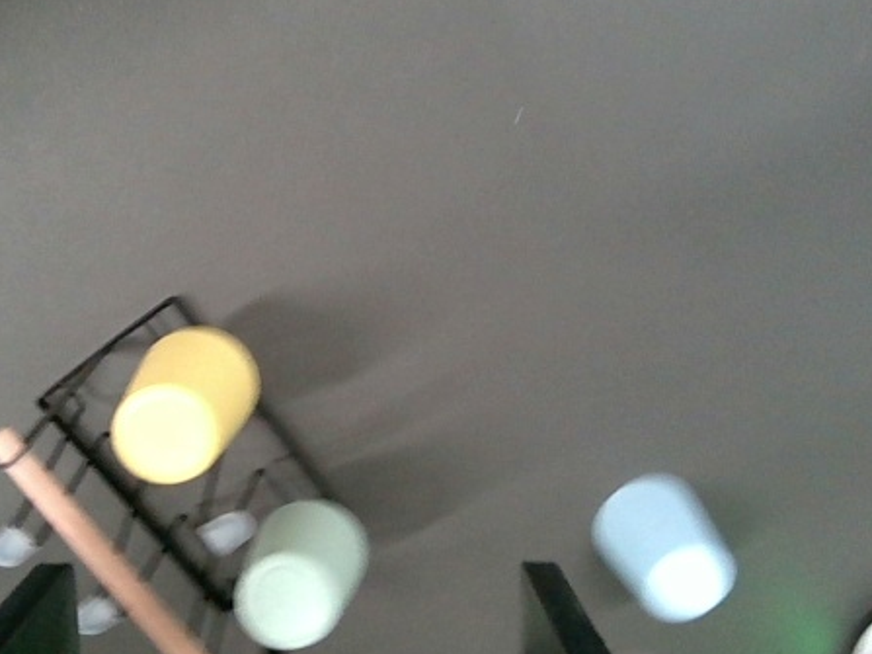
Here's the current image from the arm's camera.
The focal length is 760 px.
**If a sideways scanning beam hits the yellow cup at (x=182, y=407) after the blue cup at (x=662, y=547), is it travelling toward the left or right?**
Left.

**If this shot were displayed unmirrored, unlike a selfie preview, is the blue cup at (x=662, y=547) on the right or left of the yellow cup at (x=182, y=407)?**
Right.

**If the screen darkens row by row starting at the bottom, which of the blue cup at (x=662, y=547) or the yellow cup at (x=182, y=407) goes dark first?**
The blue cup.

